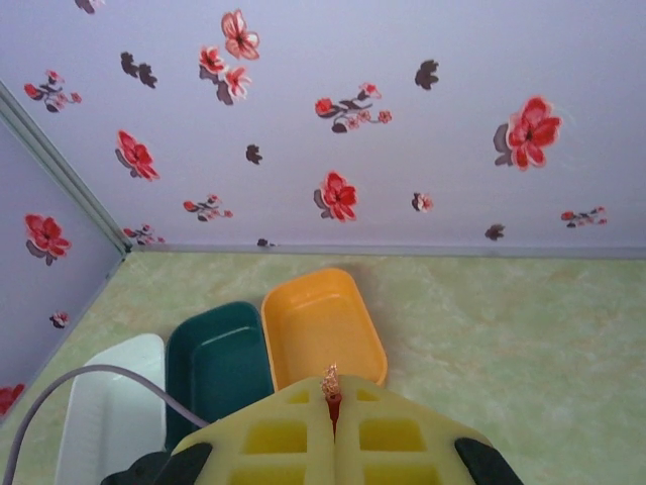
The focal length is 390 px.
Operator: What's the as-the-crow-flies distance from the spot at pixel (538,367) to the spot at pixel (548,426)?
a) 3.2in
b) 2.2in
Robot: a)
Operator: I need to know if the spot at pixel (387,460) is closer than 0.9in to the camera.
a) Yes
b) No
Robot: b)
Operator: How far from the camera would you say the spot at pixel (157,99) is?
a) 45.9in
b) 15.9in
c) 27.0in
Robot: c)
